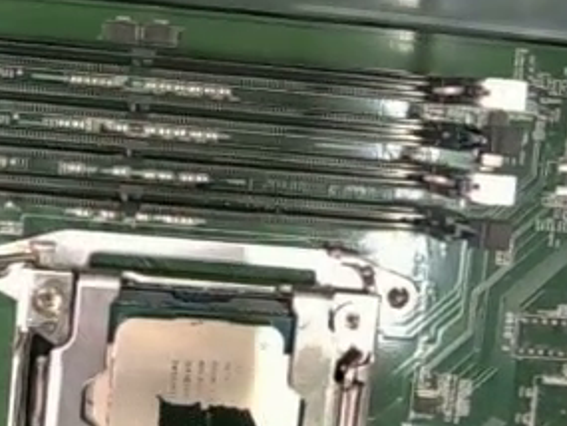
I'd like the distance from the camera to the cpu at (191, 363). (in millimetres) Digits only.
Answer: 183
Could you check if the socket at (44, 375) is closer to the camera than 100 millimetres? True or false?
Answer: false
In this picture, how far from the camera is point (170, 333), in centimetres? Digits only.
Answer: 18.1
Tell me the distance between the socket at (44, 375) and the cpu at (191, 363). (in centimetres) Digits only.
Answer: 3.4
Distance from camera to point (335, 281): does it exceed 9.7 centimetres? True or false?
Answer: true
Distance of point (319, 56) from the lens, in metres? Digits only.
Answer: 0.184
